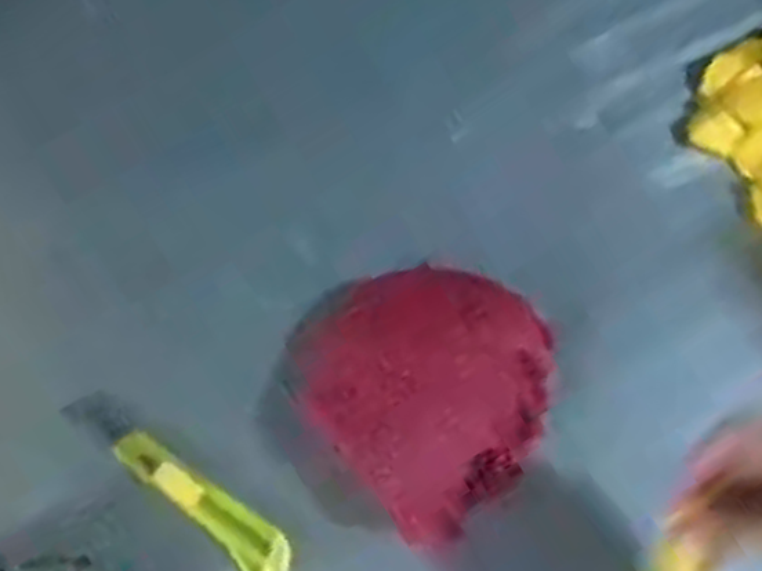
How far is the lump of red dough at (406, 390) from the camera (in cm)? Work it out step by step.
Edge pixels: (338, 292), (505, 490)
Real size ≈ 16.6 cm
Size in the image = sqrt((505 - 338)^2 + (490 - 292)^2) = 259 px
Focal length ≈ 1050 px
Distance = focal length * real size / size in the image = 1050 * 16.6 / 259 = 67.3 cm
